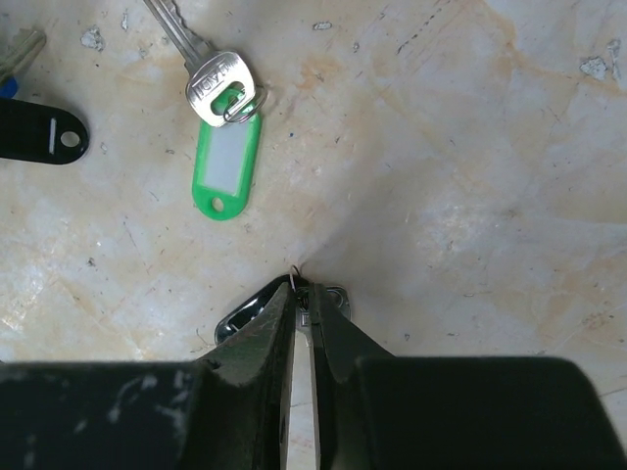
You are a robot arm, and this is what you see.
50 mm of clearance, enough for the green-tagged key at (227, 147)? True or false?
True.
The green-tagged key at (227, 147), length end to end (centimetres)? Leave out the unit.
3.7
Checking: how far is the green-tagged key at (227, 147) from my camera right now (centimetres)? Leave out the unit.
14.1
